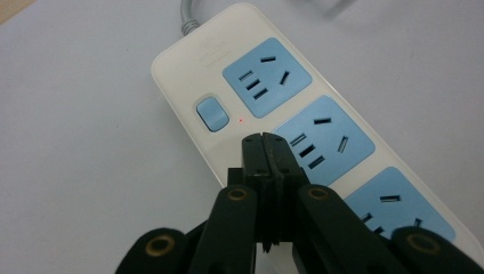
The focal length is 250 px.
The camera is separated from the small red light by 0.12 metres.
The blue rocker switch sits 0.12 metres from the camera.
